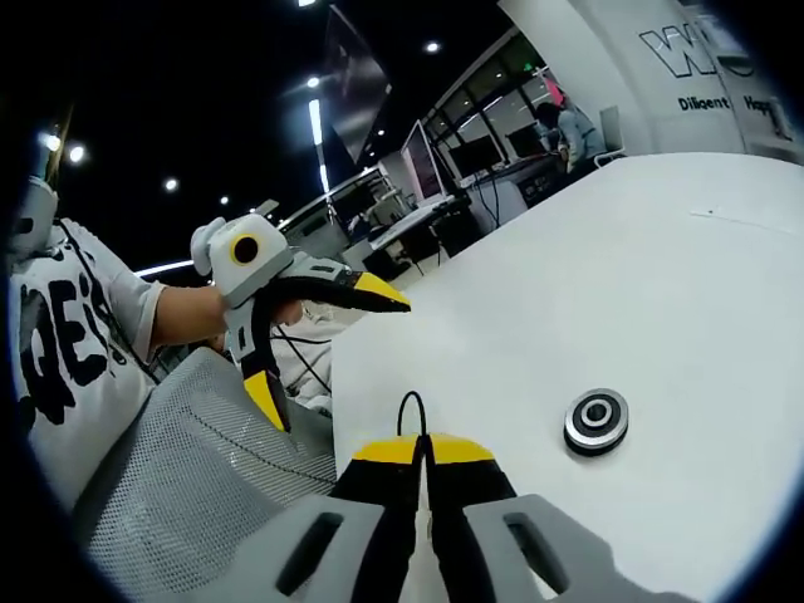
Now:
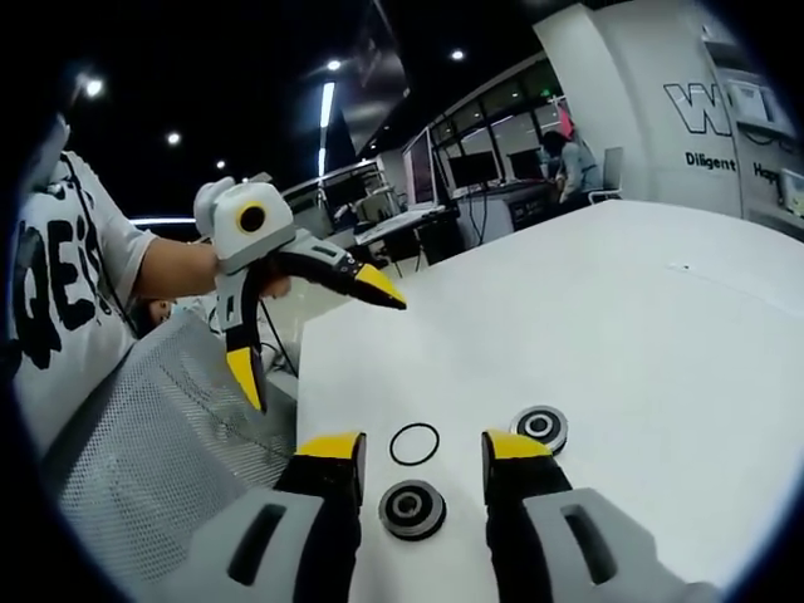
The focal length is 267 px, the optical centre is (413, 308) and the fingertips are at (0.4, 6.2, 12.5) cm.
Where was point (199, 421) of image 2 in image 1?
[226, 456]
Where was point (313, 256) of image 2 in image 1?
[313, 276]
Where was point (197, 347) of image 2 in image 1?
[219, 381]
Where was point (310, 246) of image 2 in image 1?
[309, 267]
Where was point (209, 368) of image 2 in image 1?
[233, 401]
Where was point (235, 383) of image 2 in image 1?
[258, 410]
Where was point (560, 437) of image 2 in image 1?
[622, 423]
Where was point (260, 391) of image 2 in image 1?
[283, 413]
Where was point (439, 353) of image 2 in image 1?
[470, 348]
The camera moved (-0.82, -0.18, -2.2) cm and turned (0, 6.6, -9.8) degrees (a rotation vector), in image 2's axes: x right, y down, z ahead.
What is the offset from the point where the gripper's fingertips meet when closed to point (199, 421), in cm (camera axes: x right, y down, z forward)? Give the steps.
Same point in image 1: (226, 456)
Lens distortion: noticeable, but triangulation still works here
With the camera's turn undone = (226, 456) rotated by (0, -6.6, 9.8) degrees = (150, 431)
Shift in x = 150 − 199 = -49 px
Pixels from centre = 150 − 413 = -263 px
Depth = (focal length × move right − pixels from centre × move ahead) / shift = (267 × (-0.82) − (-263) × (-2.2)) / (-49) = (-218.94 − 578.6) / (-49) = -797.54 / (-49) = 16.3 cm
Right of the camera ≈ -19.1 cm
Down from the camera ≈ 10.0 cm
From the fingertips = (right, down, depth) − fingertips = (-19.1, 10.0, 16.3) − (0.4, 6.2, 12.5) = (-19.5, 3.8, 3.8) cm
Between the fingers? no
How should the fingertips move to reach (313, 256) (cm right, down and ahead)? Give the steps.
Same point in image 1: (313, 276)
Lens distortion: too large to triangulate
Estimated depth ≈ 21.6 cm
Right of the camera ≈ -8.7 cm
Down from the camera ≈ -4.5 cm
From the fingertips = (right, down, depth) − fingertips = (-8.7, -4.5, 21.6) − (0.4, 6.2, 12.5) = (-9.1, -10.7, 9.1) cm
Between the fingers? no
